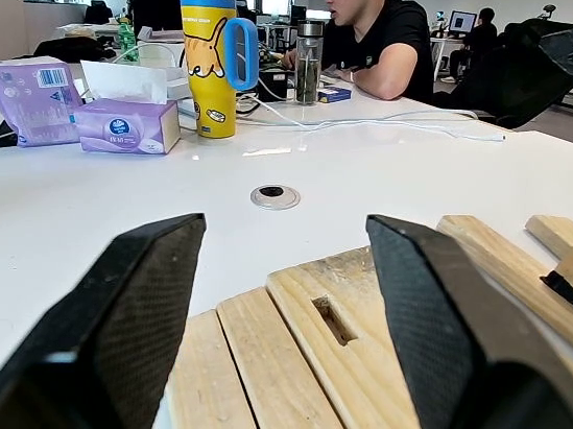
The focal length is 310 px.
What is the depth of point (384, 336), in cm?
18.2
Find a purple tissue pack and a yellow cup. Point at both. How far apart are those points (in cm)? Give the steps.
Purple tissue pack: at (36, 95), depth ≈ 43.4 cm
Yellow cup: at (211, 22), depth ≈ 45.7 cm
Difference across the image ≈ 26.1 cm
Depth difference = 45.7 - 43.4 = 2.3 cm
Total distance = sqrt(difference across the image^2 + depth difference^2) = sqrt(26.1^2 + 2.3^2) = 26.2 cm
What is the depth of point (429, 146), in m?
0.551
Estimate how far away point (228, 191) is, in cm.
37.5
